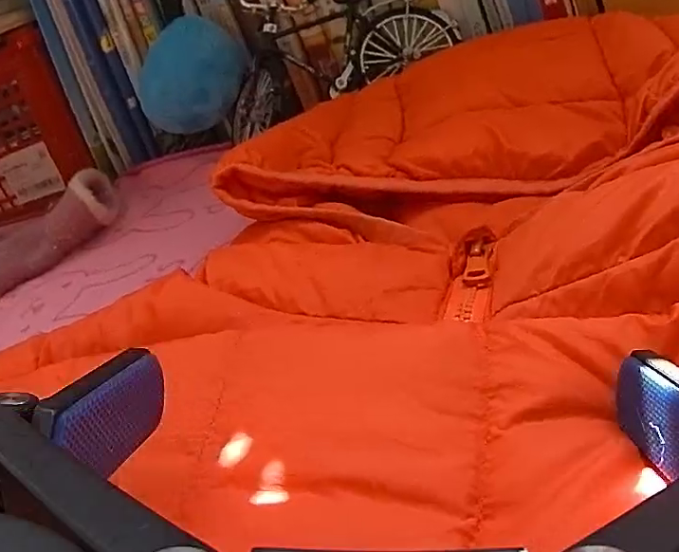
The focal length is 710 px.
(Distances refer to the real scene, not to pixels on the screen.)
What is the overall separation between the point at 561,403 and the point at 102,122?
1.441 feet

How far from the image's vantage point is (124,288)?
0.36 metres

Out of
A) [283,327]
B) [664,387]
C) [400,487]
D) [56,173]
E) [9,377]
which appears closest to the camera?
[664,387]

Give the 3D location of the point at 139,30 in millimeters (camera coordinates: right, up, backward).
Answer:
(-142, 167, -463)

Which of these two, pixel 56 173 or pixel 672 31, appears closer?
pixel 672 31

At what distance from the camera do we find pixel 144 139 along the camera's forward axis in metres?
0.50

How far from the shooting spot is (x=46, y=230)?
428mm

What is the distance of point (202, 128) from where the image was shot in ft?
1.50

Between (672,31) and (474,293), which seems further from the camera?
(672,31)

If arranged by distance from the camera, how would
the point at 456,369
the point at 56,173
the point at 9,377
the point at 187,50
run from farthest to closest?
1. the point at 56,173
2. the point at 187,50
3. the point at 9,377
4. the point at 456,369

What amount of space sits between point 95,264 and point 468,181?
24.0cm

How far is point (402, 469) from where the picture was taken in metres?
0.15

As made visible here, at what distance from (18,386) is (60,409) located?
17.4cm

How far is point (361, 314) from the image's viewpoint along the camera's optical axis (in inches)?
8.24

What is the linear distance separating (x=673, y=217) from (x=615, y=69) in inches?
5.68

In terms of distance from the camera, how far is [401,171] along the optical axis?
0.28 m

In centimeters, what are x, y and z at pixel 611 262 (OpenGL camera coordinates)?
(7.2, 0.3, -18.0)

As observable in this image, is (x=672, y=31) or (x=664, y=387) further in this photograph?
(x=672, y=31)

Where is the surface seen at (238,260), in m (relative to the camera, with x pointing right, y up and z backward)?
(-0.035, 0.005, -0.243)

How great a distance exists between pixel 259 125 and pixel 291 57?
0.05m

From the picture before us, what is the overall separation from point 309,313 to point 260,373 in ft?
0.10

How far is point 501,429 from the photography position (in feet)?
0.51

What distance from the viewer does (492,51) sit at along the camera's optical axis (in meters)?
0.34
